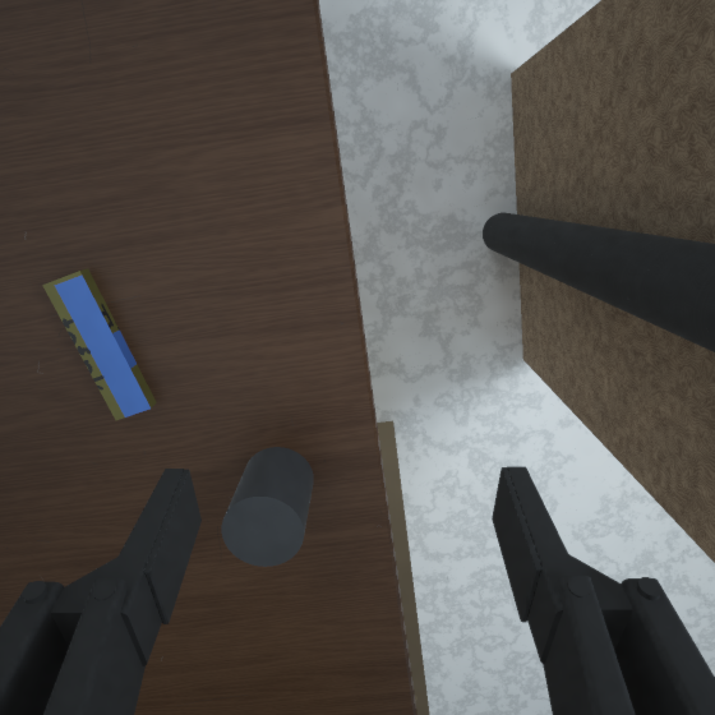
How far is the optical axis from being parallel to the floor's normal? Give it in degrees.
18 degrees
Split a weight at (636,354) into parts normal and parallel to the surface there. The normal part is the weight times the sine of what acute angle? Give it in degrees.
0 degrees
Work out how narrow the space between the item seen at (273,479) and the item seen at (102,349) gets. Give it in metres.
0.07 m
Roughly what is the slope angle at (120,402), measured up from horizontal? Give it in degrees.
0 degrees
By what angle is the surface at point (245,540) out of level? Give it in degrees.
0 degrees
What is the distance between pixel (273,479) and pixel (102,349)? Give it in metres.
0.13 m
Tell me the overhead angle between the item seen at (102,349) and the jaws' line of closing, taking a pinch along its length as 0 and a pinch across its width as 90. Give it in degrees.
71 degrees
